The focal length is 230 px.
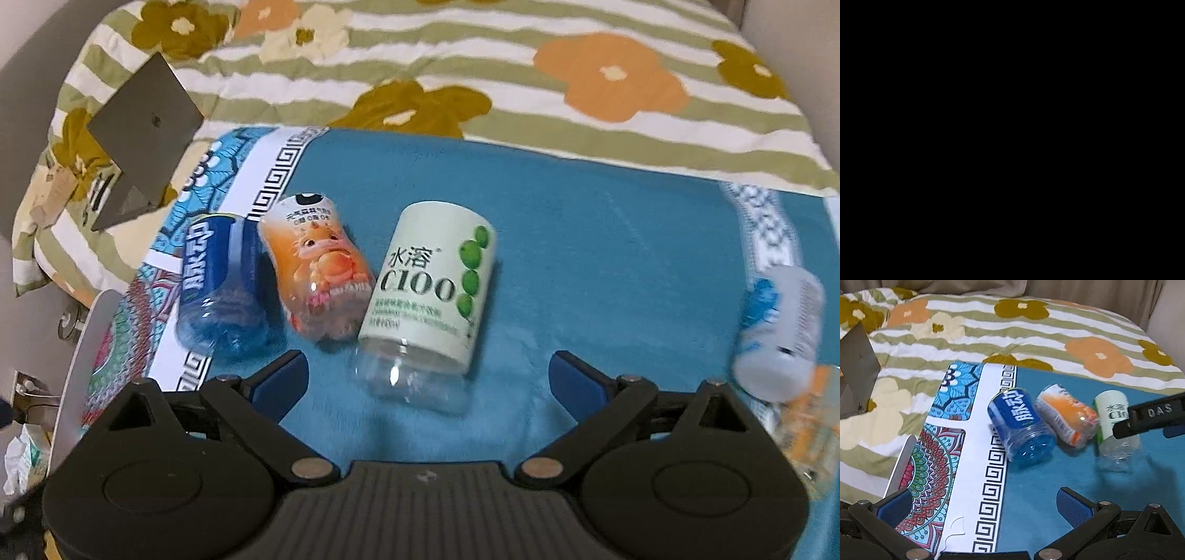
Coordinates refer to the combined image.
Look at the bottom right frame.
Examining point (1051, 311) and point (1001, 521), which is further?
point (1051, 311)

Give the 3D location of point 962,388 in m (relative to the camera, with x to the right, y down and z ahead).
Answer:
(-0.084, -0.055, 0.378)

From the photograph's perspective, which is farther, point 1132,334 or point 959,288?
point 959,288

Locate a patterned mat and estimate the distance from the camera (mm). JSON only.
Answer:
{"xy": [934, 471], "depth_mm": 275}

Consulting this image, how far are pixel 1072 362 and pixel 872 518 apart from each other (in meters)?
0.806

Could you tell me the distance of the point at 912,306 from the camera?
1015 mm

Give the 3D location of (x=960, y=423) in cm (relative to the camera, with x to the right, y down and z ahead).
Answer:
(-7.8, 0.5, 33.0)

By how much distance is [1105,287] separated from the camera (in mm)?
1209

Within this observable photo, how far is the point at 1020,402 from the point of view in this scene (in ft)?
0.927

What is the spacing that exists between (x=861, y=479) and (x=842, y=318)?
79.7 centimetres

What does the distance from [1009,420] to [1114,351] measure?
2.656ft

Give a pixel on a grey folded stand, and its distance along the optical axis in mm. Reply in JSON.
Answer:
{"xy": [850, 380], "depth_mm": 478}

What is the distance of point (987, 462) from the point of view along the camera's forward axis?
0.959 feet

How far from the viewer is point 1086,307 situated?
1195 mm

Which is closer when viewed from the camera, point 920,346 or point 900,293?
point 920,346

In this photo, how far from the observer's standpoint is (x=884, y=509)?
3.62 inches

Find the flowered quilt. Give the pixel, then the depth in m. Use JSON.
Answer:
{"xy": [1019, 329], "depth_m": 0.898}

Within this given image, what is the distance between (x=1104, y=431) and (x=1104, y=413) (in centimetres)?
2.9

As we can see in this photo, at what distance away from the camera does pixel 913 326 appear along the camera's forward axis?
0.904 meters

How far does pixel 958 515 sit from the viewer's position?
0.241 m
